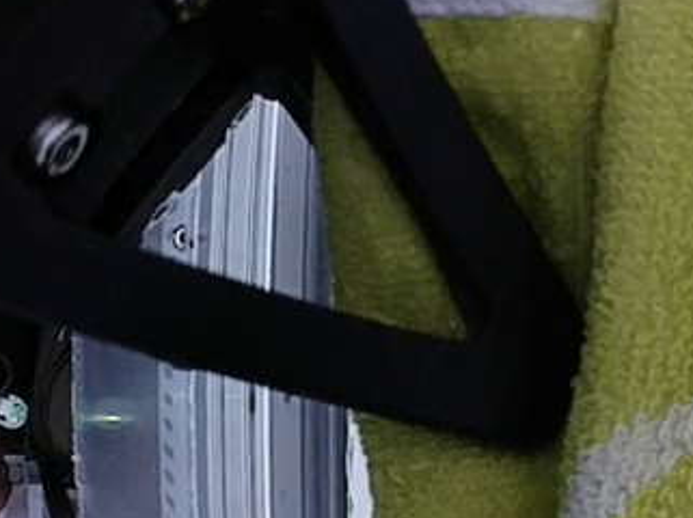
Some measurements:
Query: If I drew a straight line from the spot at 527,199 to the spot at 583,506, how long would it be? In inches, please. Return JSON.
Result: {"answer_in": 1.4}
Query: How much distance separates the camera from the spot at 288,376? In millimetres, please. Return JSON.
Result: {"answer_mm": 73}
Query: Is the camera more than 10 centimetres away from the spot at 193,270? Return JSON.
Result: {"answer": false}
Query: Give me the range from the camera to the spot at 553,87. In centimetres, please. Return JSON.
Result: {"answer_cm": 7.6}
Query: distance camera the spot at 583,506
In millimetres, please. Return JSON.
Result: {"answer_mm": 67}
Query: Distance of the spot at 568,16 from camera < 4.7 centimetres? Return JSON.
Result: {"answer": false}
